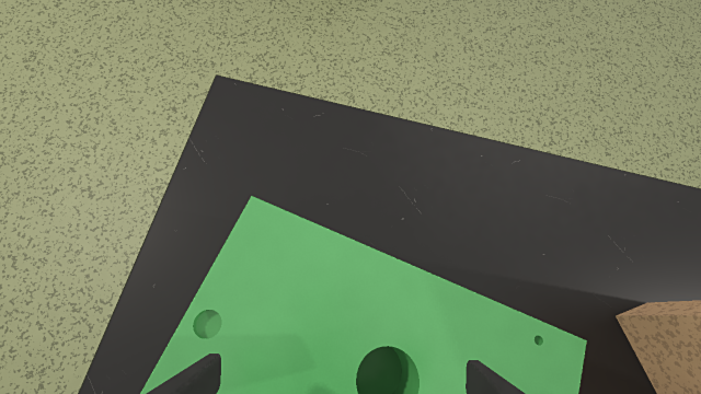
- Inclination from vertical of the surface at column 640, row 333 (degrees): 0
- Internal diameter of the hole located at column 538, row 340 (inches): 0.2
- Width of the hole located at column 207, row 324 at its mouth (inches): 0.5
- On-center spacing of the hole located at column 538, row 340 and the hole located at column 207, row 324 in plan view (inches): 6.7
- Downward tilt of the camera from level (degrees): 70
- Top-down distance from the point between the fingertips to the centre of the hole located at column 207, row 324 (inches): 2.7
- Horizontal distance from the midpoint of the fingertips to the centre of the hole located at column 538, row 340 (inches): 4.2
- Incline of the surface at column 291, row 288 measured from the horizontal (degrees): 0
